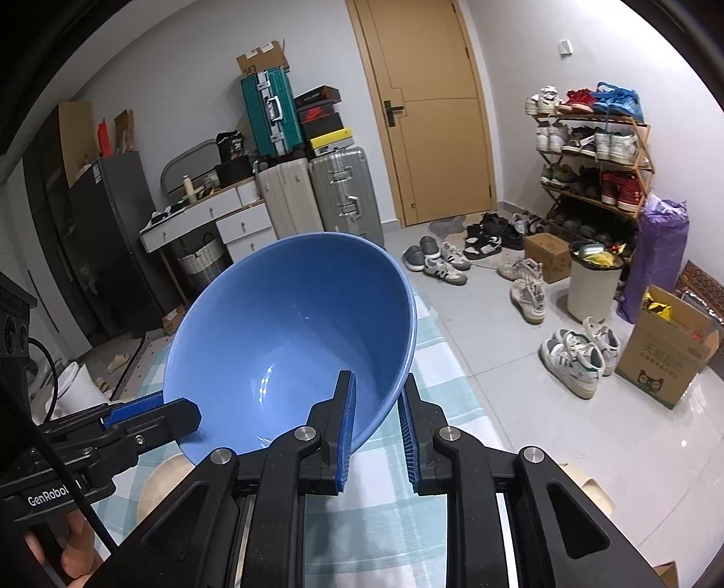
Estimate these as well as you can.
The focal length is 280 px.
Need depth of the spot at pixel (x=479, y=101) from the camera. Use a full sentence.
The spot at pixel (x=479, y=101) is at a depth of 215 centimetres.

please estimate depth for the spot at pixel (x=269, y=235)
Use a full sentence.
Judging by eye, the spot at pixel (x=269, y=235) is 183 centimetres from the camera.

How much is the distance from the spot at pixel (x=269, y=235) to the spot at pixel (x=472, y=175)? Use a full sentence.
distance from the spot at pixel (x=269, y=235) to the spot at pixel (x=472, y=175) is roughly 213 centimetres

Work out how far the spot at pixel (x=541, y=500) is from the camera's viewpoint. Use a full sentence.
Seen from the camera, the spot at pixel (x=541, y=500) lies at a depth of 5 centimetres.

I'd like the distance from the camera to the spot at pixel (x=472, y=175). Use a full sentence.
The photo places the spot at pixel (x=472, y=175) at a depth of 257 centimetres.

